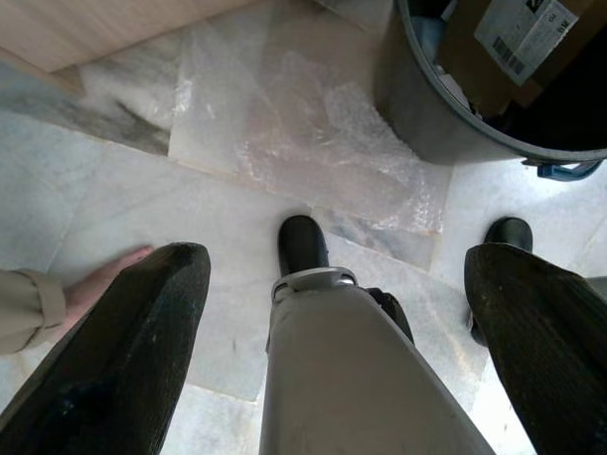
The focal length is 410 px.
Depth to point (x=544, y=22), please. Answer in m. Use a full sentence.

Point (x=544, y=22) lies at roughly 0.387 m from the camera.

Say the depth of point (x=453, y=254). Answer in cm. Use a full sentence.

The estimated depth of point (x=453, y=254) from the camera is 61.2 cm.

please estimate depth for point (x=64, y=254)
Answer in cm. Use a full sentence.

Looking through the camera, point (x=64, y=254) is about 61.7 cm away.

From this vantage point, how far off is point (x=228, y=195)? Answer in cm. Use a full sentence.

The distance between the lens and point (x=228, y=195) is 60.8 cm.

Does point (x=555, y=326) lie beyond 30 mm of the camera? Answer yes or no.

Yes

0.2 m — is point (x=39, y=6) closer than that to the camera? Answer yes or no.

No

